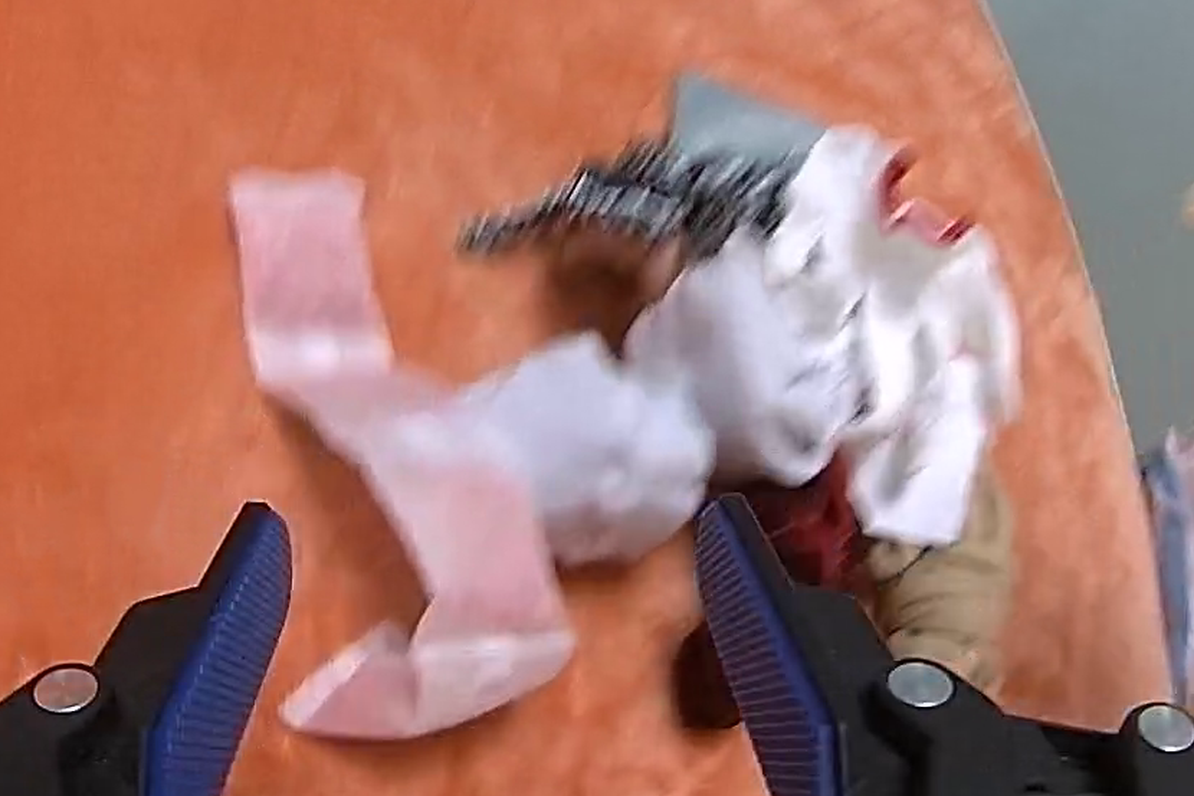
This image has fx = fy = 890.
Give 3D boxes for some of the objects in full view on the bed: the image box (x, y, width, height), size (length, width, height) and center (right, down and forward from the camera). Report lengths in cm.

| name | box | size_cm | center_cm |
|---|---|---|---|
| pink ribbon | [230, 171, 344, 569] | [15.3, 5.5, 3.7] | [-5.4, 0.4, 20.9] |

